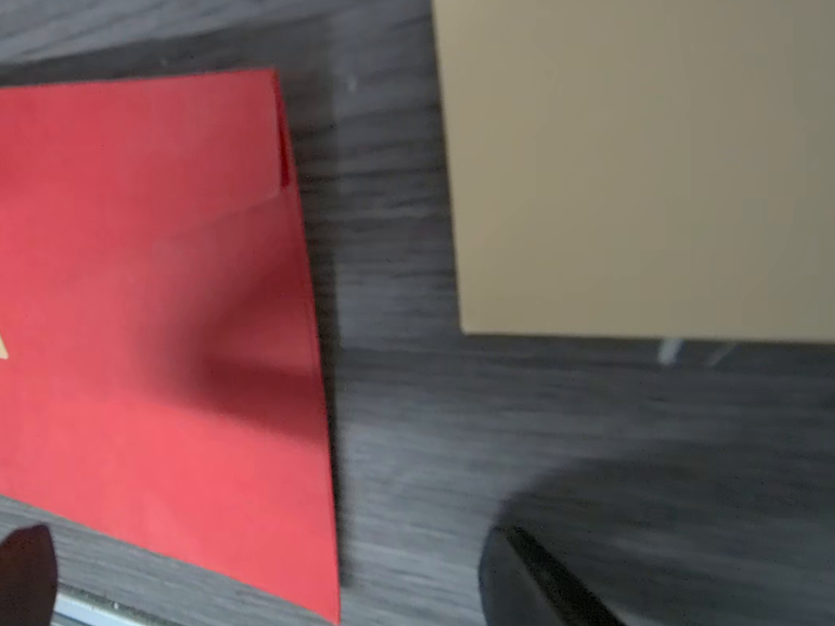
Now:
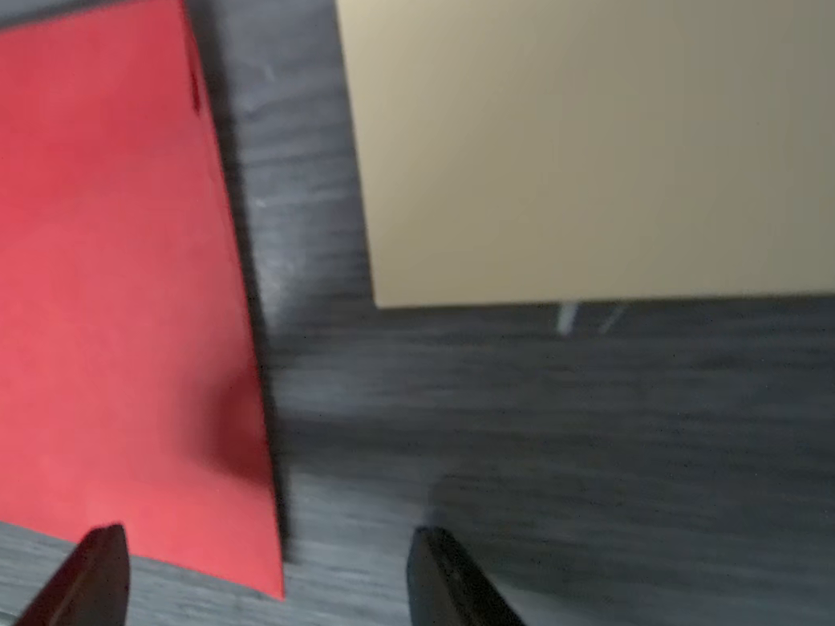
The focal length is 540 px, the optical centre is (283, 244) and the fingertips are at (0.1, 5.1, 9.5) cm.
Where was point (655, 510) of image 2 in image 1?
[751, 544]
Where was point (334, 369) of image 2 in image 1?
[406, 385]
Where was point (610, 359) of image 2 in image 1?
[715, 392]
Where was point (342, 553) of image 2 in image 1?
[406, 558]
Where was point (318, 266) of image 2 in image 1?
[395, 283]
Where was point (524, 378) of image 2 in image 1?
[616, 406]
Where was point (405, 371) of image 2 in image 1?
[484, 391]
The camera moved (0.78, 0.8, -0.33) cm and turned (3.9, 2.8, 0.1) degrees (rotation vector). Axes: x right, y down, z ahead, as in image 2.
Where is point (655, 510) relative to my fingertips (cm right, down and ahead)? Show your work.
Same point in image 1: (751, 544)
Lens distortion: small
With the camera's turn undone = (751, 544) rotated by (-3.9, -2.8, -0.1) degrees = (725, 580)
Parallax in x = 725 − 655 = 70 px
Pixels from centre = 725 − 283 = 442 px
Depth = (focal length × move right − pixels from centre × move ahead) ÷ parallax = (540 × 0.78 − 442 × (-0.33)) ÷ 70 = (421.2 − (-145.86)) ÷ 70 = 567.06 ÷ 70 = 8.1 cm
Right of the camera ≈ 5.6 cm
Down from the camera ≈ 3.7 cm
From the fingertips = (right, down, depth) − fingertips = (5.6, 3.7, 8.1) − (0.1, 5.1, 9.5) = (5.5, -1.4, -1.4) cm
Is that point where the fingertips would close? no
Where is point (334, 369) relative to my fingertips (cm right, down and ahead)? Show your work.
Same point in image 1: (406, 385)
Lens distortion: small
With the camera's turn undone = (406, 385) rotated by (-3.9, -2.8, -0.1) degrees = (381, 423)
Parallax in y = 423 − 369 = 54 px
Pixels from centre = 423 − 244 = 179 px
Depth = (focal length × move down − pixels from centre × move ahead) ÷ parallax = (540 × 0.8 − 179 × (-0.33)) ÷ 54 = (432 − (-59.07)) ÷ 54 = 491.07 ÷ 54 = 9.1 cm
Right of the camera = (x − centre x) × depth ÷ focal length = (334 − 283) × 9.1 ÷ 540 = 0.9 cm
Down from the camera = (y − centre y) × depth ÷ focal length = (369 − 244) × 9.1 ÷ 540 = 2.1 cm
From the fingertips = (right, down, depth) − fingertips = (0.9, 2.1, 9.1) − (0.1, 5.1, 9.5) = (0.8, -3.0, -0.4) cm
Is that point where the fingertips would close? no
